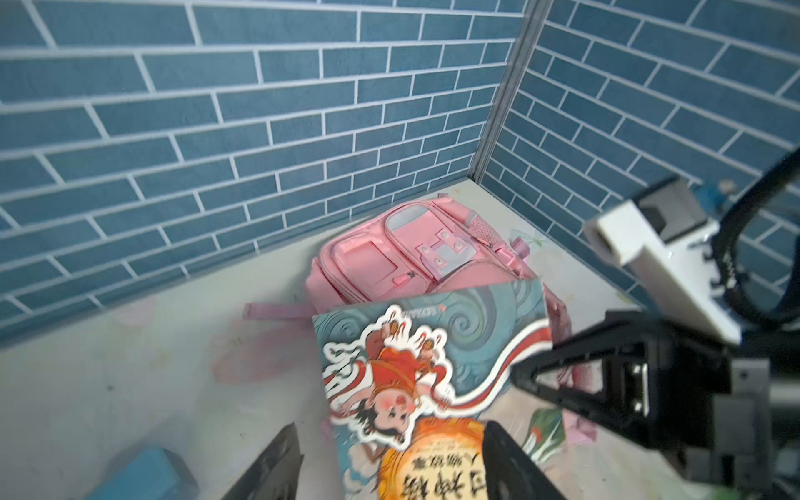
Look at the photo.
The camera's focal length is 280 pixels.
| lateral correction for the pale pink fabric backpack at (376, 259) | Left |
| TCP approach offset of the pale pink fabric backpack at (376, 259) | 373 mm |
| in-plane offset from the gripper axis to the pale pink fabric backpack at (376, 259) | Left 26 mm, down 120 mm |
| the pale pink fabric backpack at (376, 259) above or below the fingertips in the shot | Above |
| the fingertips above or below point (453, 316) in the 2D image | Below |
